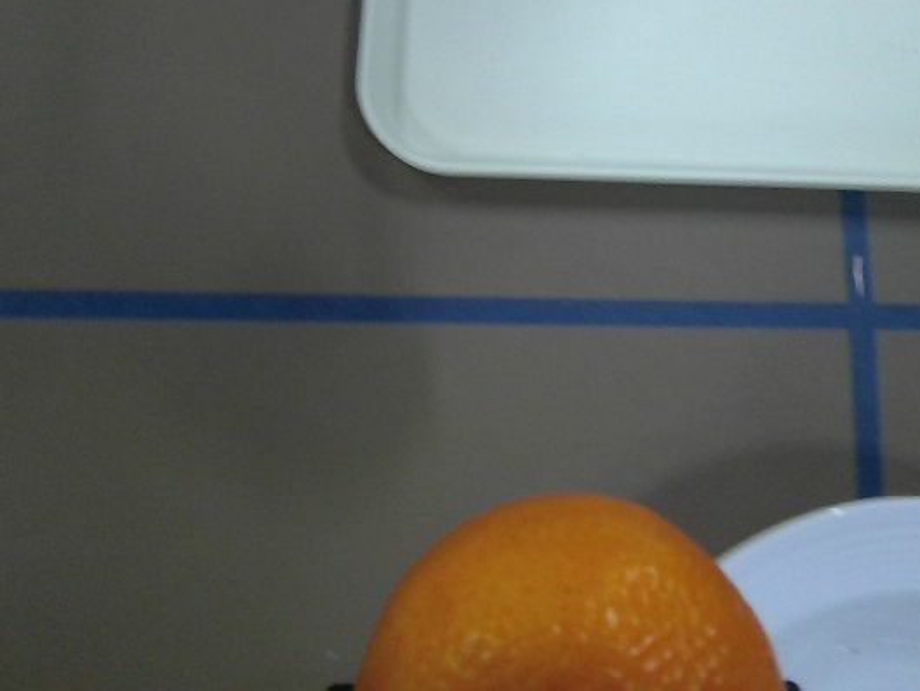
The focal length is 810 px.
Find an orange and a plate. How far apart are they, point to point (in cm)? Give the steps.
Orange: pixel (557, 590), depth ≈ 15.6 cm
Plate: pixel (905, 594), depth ≈ 24.6 cm
Offset across the image ≈ 11.8 cm
Depth offset = 24.6 - 15.6 = 9.0 cm
Straight-line distance = √(offset across the image² + depth offset²) = √(11.8² + 9.0²) = 14.8 cm
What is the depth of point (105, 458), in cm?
26.6
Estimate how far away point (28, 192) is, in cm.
28.2
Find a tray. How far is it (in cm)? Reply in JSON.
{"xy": [835, 21], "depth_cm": 31.9}
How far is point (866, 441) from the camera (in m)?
0.287
